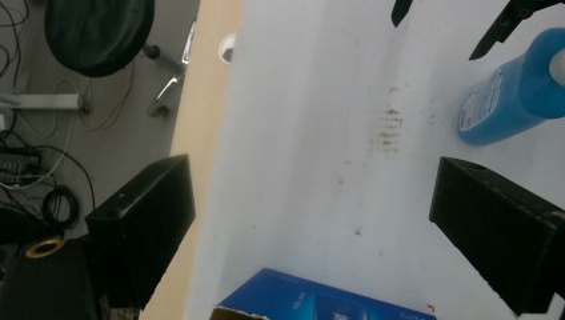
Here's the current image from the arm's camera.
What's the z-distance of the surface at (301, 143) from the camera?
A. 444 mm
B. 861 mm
A.
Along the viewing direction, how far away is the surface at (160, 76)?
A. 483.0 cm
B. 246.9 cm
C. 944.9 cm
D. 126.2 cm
D.
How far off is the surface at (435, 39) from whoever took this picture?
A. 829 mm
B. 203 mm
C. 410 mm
C.
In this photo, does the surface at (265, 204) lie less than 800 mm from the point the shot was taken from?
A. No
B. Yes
B.
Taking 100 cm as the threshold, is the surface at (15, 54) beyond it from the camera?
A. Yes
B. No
A.
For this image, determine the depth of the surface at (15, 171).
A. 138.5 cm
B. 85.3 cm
A.
